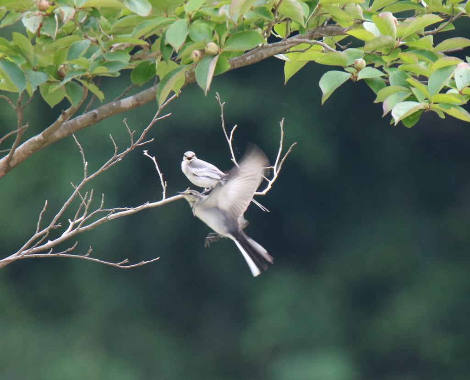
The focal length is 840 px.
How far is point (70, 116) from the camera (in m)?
0.834
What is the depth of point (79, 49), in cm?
76.3
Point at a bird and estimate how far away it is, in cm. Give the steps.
Location: (234, 205)
Opposite edges: (248, 144), (253, 275)
Span in the image = √((253 − 248)² + (275 − 144)²) = 131 px
Real span ≈ 14.5 cm
Distance = focal length × real span ÷ span in the image = 840 × 14.5 ÷ 131 = 93.0 cm
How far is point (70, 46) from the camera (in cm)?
76.8
